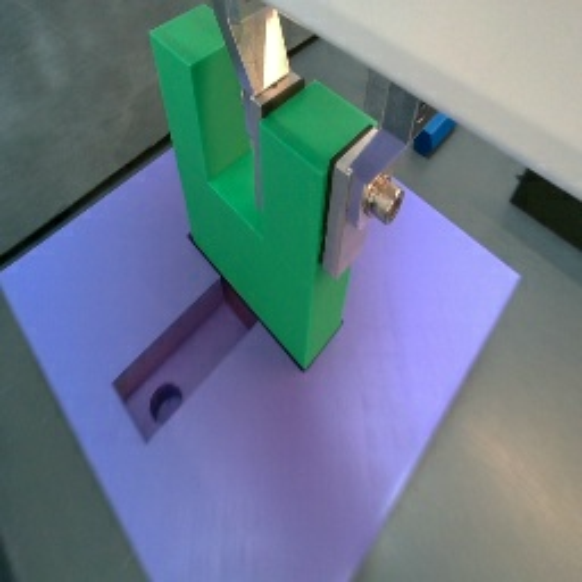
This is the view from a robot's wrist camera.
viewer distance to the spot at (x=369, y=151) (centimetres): 11.1
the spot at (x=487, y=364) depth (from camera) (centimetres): 25.1
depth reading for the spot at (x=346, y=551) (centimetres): 15.3
